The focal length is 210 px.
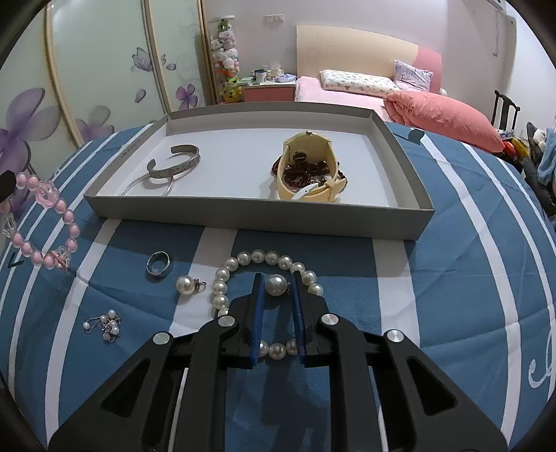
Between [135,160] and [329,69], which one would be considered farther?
[329,69]

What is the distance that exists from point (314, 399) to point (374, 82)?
193.3cm

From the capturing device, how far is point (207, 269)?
0.471 ft

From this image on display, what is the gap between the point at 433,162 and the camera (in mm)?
227

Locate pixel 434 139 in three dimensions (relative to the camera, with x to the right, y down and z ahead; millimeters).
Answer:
(273, -149, 276)

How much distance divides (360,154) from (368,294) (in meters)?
0.17

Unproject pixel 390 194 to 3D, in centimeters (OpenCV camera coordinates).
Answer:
(10.7, -2.9, 18.3)

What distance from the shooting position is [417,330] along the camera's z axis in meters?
0.10

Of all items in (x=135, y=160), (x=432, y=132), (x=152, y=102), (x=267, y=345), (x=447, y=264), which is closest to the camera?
(x=267, y=345)

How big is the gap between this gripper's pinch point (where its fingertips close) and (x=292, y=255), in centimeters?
2.7

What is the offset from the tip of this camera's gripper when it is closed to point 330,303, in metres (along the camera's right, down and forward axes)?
(0.032, 0.012, -0.005)

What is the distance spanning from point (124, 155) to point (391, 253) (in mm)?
319

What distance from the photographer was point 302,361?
0.216 ft

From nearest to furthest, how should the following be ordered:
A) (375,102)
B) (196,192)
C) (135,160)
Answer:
(196,192), (135,160), (375,102)

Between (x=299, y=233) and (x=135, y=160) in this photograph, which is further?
(x=135, y=160)

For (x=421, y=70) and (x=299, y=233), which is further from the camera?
(x=421, y=70)

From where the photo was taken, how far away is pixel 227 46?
1386 millimetres

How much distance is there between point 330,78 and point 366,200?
168.3cm

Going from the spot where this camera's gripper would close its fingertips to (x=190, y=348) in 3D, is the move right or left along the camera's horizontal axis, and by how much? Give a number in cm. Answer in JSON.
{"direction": "left", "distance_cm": 3.4}

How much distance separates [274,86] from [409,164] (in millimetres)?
1799

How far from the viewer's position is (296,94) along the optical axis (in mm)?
1427

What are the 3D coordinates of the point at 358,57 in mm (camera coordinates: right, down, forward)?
(741, -1548, 1422)

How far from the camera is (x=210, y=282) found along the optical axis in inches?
5.40

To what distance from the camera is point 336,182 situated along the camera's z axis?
166mm

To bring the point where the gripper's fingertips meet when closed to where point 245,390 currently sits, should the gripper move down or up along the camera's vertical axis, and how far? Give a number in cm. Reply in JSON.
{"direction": "down", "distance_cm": 5.4}

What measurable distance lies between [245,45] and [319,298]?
2291 mm

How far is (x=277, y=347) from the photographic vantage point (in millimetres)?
103
